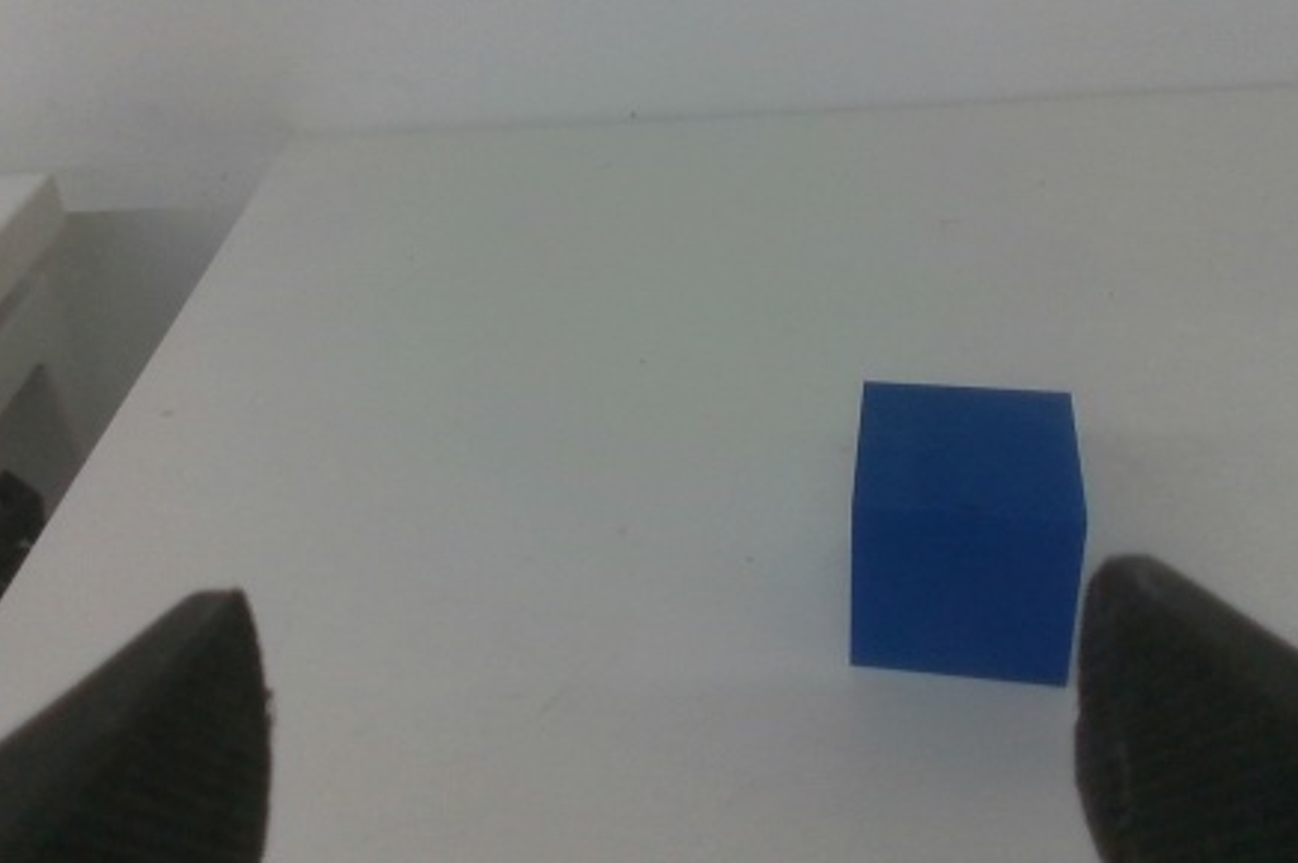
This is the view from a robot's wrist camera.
Can you confirm whether the blue cube at (969, 531) is narrower than 7.4 cm? (yes/no)
Yes
Which way must the blue cube at (969, 531) move to be centred horizontally in the photo, right or left?
left
